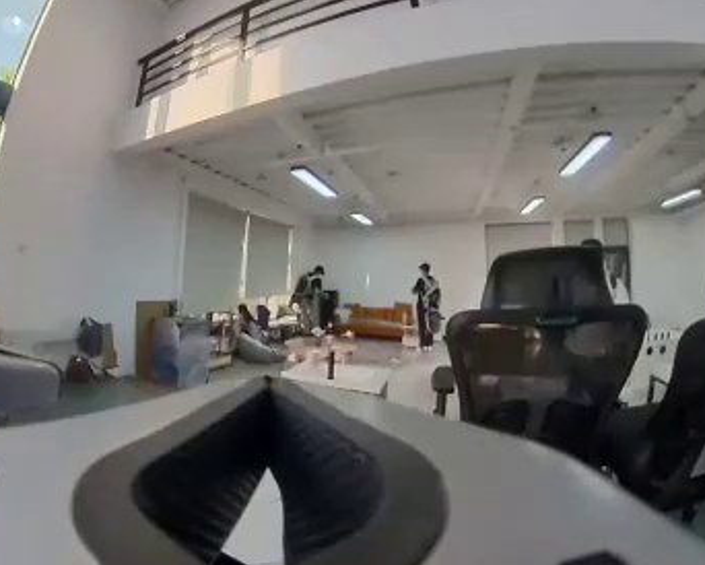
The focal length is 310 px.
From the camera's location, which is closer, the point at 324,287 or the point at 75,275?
the point at 75,275

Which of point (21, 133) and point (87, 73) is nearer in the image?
point (21, 133)

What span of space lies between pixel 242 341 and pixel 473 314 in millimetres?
4522

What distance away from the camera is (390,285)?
6.372 meters

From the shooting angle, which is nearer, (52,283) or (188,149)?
(52,283)

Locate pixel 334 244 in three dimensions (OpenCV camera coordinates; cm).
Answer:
(-35.4, -79.4, 653.3)

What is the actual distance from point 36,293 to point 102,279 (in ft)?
2.383

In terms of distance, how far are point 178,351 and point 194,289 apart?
110.8 cm

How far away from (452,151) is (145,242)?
3.903 m

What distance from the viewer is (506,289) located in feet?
2.621

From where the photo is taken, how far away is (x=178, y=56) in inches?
94.35

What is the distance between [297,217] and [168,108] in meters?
4.022

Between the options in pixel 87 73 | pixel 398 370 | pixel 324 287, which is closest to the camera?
pixel 87 73

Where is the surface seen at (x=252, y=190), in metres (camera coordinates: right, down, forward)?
(-1.672, -1.548, 4.901)

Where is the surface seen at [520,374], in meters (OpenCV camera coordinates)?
(0.436, 0.242, 0.797)

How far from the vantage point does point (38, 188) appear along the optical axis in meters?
1.802

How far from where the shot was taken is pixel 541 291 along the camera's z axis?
0.756 metres

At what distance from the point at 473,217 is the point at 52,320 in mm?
6636

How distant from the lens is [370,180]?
465.2cm

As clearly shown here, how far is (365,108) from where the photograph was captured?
102.01 inches

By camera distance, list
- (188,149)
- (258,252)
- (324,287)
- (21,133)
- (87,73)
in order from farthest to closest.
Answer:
1. (324,287)
2. (258,252)
3. (188,149)
4. (87,73)
5. (21,133)

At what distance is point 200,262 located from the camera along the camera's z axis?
4074 millimetres

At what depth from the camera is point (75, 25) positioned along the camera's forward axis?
1.667m
